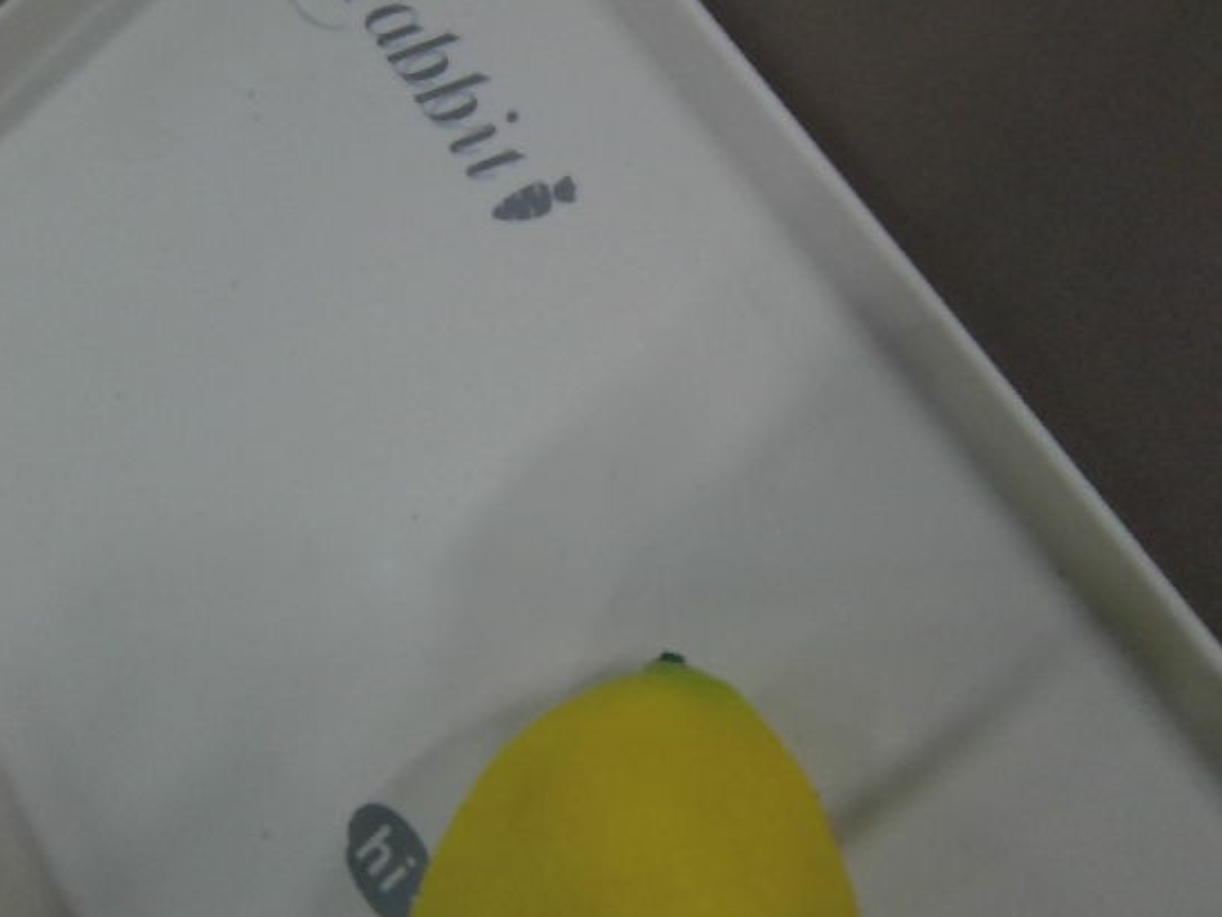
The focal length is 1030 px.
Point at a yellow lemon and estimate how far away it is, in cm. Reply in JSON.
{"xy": [641, 851], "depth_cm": 13.4}
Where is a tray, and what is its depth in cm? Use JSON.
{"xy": [389, 344], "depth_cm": 20.8}
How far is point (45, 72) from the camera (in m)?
0.238
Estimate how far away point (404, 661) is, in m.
0.201
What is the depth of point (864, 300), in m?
0.180
